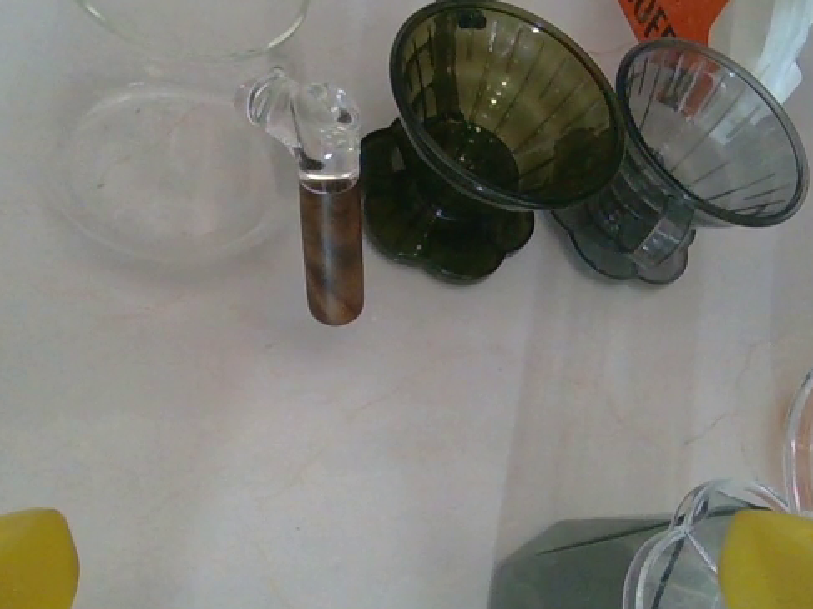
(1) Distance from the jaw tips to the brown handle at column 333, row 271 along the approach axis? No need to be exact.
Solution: 15 centimetres
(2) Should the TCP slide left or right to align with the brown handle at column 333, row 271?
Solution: left
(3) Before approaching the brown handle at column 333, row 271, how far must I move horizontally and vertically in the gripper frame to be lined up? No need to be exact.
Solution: left by 2 centimetres; down by 2 centimetres
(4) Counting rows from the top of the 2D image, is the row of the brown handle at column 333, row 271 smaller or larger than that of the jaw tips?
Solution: smaller
